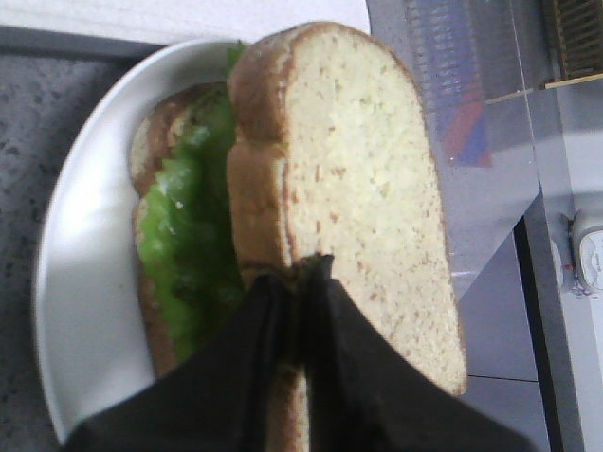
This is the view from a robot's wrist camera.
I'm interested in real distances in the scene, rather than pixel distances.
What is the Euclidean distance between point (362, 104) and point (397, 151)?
Around 28mm.
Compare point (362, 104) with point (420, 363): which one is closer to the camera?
Point (362, 104).
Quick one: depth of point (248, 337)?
Around 88mm.
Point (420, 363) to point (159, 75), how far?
Around 137mm.
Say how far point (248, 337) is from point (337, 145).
Around 71mm.
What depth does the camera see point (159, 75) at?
Around 144mm.
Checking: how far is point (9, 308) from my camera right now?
Around 123mm.
